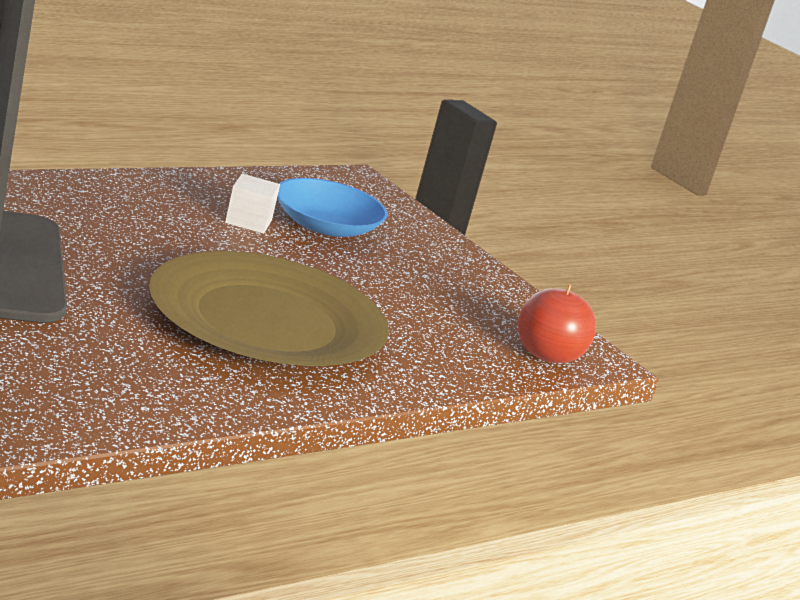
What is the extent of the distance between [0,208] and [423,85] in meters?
3.783

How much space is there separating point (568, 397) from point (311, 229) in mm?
367

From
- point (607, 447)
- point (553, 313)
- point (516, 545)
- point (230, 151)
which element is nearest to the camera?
point (516, 545)

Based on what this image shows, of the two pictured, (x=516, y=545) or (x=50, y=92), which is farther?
(x=50, y=92)

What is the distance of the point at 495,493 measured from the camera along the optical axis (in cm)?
272.5

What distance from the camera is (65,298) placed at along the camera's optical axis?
143.5 centimetres

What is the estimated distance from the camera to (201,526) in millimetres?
2414

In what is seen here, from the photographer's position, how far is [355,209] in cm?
180.7

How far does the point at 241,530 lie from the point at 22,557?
0.354 m

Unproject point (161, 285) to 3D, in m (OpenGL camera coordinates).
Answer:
(-0.229, 0.014, -1.494)

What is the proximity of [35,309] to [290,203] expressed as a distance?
44.6 centimetres

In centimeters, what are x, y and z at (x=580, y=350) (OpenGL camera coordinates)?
(18.1, -5.1, -156.4)

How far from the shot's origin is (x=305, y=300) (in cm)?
157.0

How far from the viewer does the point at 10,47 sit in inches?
46.85

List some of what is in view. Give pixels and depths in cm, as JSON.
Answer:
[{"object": "bowl", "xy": [330, 207], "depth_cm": 180.9}, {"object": "cube", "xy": [252, 203], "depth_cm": 169.7}]

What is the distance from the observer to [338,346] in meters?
1.485

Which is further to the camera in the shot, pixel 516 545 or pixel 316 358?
pixel 316 358

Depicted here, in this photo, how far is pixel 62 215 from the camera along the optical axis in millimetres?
1621
